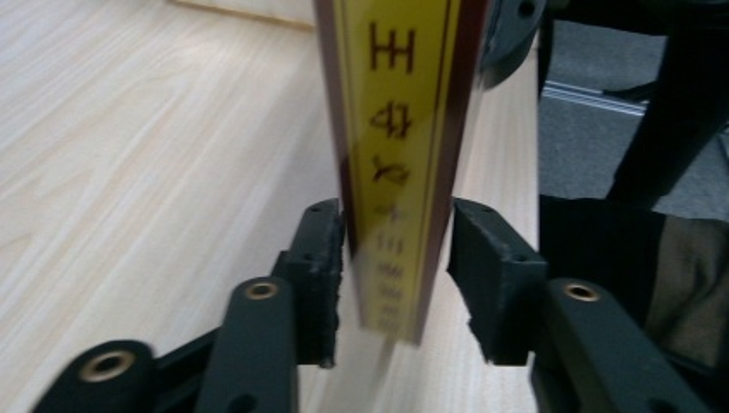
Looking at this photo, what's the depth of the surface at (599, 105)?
Its depth is about 136.3 cm.
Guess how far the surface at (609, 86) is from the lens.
Around 143.7 cm.
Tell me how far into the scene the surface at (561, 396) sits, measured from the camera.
It's roughly 6.1 cm from the lens.
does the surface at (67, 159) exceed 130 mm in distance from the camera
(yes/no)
Yes
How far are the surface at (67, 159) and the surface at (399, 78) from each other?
It comes to 22.2 cm.
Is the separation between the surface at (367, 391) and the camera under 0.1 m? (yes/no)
No
